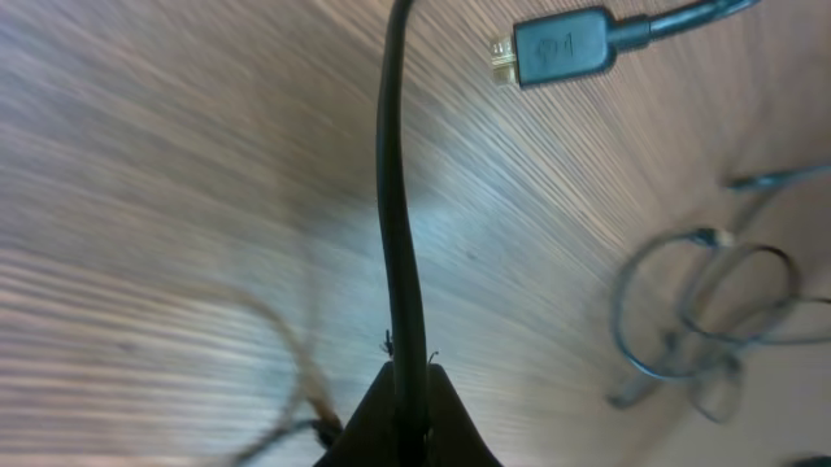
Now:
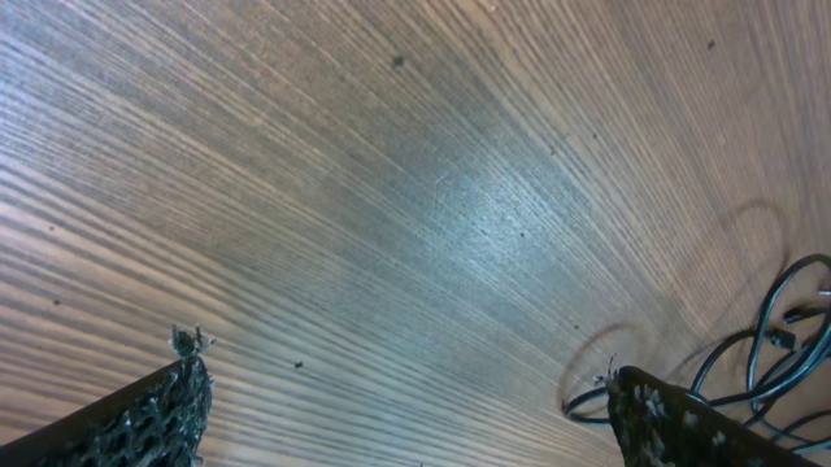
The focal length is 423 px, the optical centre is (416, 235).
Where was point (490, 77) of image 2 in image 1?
out of view
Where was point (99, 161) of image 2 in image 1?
out of view
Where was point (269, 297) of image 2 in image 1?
[45, 268]
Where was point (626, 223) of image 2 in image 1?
[494, 127]
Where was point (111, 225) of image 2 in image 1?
out of view
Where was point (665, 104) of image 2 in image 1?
out of view
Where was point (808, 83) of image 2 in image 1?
out of view
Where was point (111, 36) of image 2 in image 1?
out of view
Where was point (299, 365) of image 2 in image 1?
[129, 347]
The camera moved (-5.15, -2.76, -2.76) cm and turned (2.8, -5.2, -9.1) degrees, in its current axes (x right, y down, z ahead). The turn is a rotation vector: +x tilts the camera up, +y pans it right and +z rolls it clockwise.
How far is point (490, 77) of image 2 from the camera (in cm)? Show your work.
Same point in image 1: out of view, so can't triangulate
Depth ≈ 15.9 cm
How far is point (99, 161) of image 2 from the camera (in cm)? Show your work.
Same point in image 1: out of view, so can't triangulate
Depth ≈ 13.3 cm
